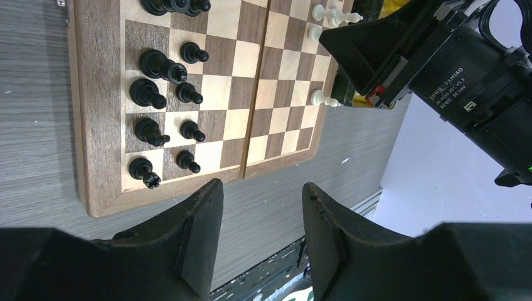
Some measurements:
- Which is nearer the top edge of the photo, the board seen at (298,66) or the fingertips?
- The board seen at (298,66).
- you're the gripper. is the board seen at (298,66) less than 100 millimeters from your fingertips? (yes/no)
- No.
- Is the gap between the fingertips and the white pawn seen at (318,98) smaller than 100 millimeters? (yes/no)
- No.
